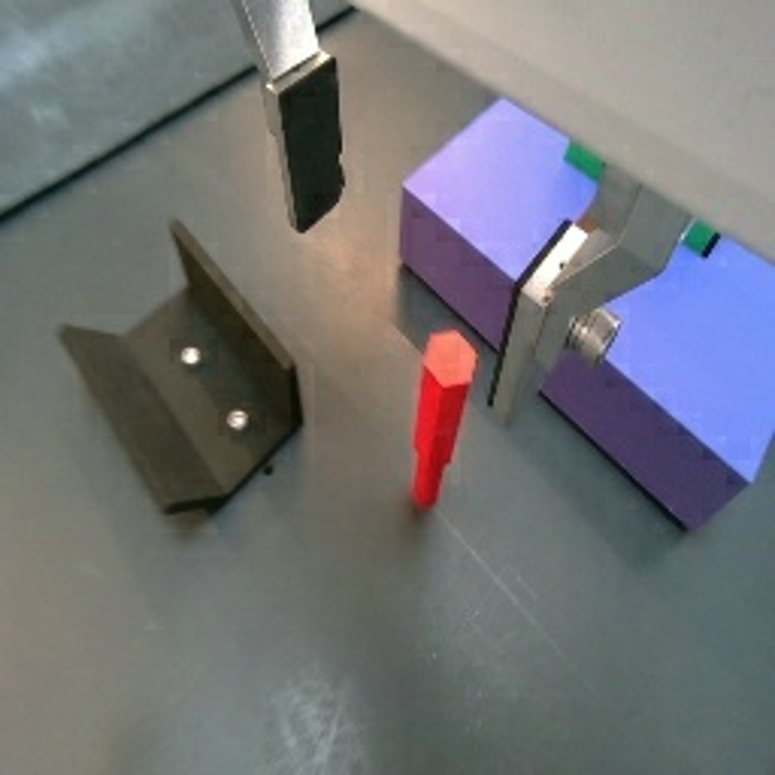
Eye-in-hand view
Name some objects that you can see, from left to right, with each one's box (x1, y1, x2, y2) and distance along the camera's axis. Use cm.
1. black metal bracket: [61, 221, 303, 515]; 29.4 cm
2. purple box: [400, 100, 775, 530]; 24.3 cm
3. red hexagonal peg: [412, 330, 478, 509]; 19.3 cm
4. green block: [563, 142, 605, 182]; 31.7 cm
5. green block: [684, 221, 717, 254]; 28.6 cm

